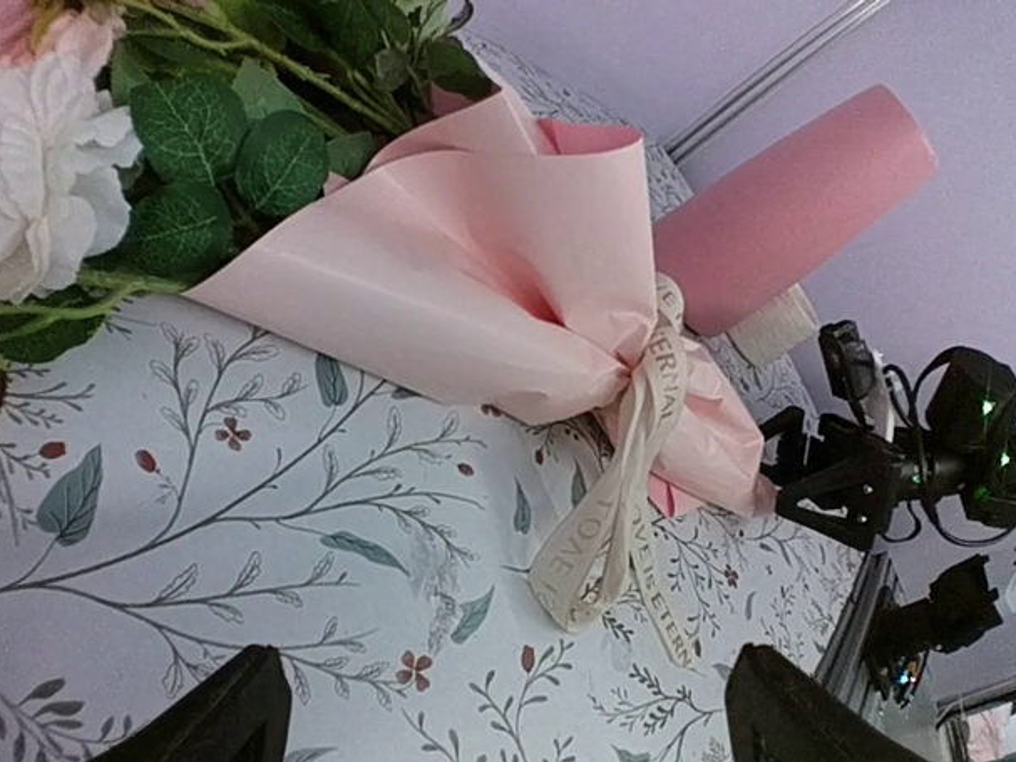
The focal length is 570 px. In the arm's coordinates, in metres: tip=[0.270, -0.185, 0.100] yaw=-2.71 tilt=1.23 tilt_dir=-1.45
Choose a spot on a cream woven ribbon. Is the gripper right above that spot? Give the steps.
Cream woven ribbon: at (610, 518)
Where the gripper would land: (308, 707)
Error right in the picture: about 0.099 m
Error up in the picture: about 0.083 m
Picture right, in the arm's axes = (cos(yaw), sin(yaw)) = (cos(-2.71), sin(-2.71)) = (-0.908, -0.418)
Picture up, in the arm's axes = (-sin(yaw), cos(yaw)) = (0.418, -0.908)
Move = error right * picture right + error up * picture up = 0.099 * (-0.908, -0.418) + 0.083 * (0.418, -0.908) = (-0.055, -0.117) m
Goal = tip + move = (0.270, -0.185) + (-0.055, -0.117) = (0.215, -0.302) m
Distance to move = sqrt((-0.055)^2 + (-0.117)^2) = 0.129 m
Lined up (within 0.02 m)? 0.129 >= 0.02, so no
